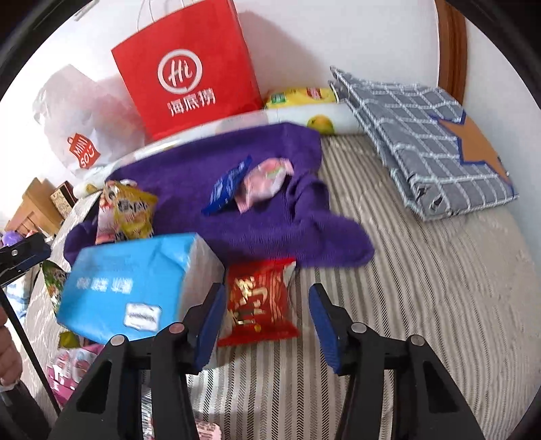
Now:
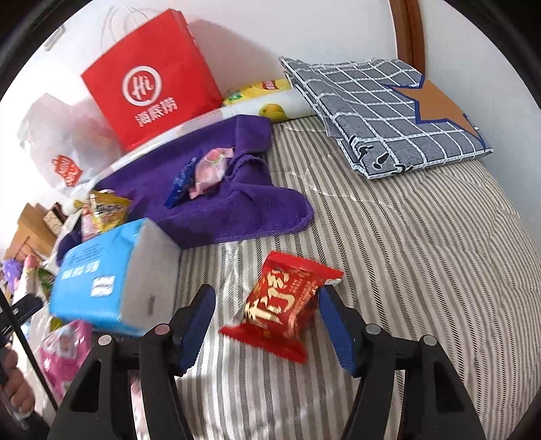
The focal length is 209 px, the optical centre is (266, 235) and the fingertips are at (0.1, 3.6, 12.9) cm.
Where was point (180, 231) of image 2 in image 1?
[231, 252]
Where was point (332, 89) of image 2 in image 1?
[388, 115]
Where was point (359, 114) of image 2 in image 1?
[416, 149]
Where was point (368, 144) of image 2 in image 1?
[426, 185]
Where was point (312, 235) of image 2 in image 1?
[371, 271]
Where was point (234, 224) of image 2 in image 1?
[296, 251]
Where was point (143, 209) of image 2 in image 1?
[173, 211]
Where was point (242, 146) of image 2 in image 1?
[302, 163]
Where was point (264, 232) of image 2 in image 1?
[324, 263]
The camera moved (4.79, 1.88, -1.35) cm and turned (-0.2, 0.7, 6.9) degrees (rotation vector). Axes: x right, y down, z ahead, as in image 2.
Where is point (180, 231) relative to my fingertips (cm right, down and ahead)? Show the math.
In image 1: (231, 252)
Lens distortion: too large to triangulate
Estimated depth ≈ 16.7 cm
Right of the camera ≈ -7.4 cm
Down from the camera ≈ -0.3 cm
Offset = (right, down, depth) - fingertips = (-7.4, -0.3, 16.7) - (0.1, 3.6, 12.9) = (-7.5, -3.9, 3.8) cm
If I closed now, would that point be between the fingertips? no
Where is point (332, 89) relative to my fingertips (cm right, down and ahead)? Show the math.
In image 1: (388, 115)
Lens distortion: too large to triangulate
Estimated depth ≈ 20.9 cm
Right of the camera ≈ 8.4 cm
Down from the camera ≈ -18.6 cm
Offset = (right, down, depth) - fingertips = (8.4, -18.6, 20.9) - (0.1, 3.6, 12.9) = (8.3, -22.2, 8.0) cm
If I closed now, would that point be between the fingertips? no
